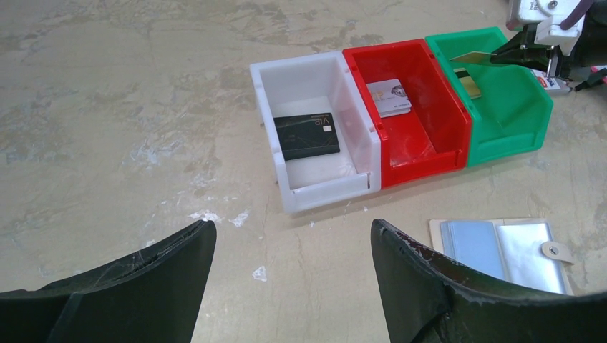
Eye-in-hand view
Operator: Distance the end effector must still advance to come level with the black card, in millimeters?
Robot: roughly 248 millimeters
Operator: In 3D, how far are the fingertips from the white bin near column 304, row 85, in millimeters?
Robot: roughly 305 millimeters
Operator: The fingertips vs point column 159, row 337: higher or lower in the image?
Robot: higher
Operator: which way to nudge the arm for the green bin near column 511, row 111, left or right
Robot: right
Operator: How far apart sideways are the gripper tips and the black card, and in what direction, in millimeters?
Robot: right 6 millimeters
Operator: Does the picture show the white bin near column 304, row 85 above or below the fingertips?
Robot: above
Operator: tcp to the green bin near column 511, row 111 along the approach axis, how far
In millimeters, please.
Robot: roughly 281 millimeters
